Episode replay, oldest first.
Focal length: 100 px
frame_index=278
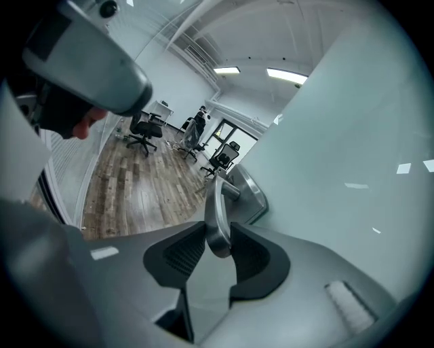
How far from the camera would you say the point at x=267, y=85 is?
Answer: It's about 2.25 m away.
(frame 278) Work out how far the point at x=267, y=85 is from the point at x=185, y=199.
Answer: My estimate is 3.54 m.
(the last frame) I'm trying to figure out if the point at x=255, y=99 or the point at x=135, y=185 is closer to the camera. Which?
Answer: Should be the point at x=135, y=185.
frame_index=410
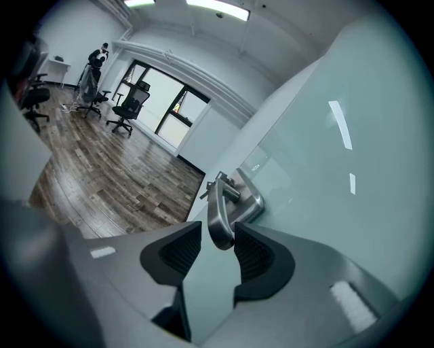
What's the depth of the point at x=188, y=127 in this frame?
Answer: Maybe 2.39 m.
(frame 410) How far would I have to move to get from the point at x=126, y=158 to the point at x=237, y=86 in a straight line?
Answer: 2.54 m
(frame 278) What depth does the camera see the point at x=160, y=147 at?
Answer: 2.08 m, roughly.
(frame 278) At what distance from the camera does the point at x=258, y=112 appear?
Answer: I'd say 2.72 m.
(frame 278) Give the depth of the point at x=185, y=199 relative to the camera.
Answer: Roughly 1.45 m.
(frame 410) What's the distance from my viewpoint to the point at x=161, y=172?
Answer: Maybe 1.66 m.
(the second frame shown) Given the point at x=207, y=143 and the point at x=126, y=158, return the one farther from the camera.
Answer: That would be the point at x=207, y=143.
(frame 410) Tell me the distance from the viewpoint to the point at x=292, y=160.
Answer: 0.16 m.
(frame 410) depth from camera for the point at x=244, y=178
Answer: 0.21 m, roughly.
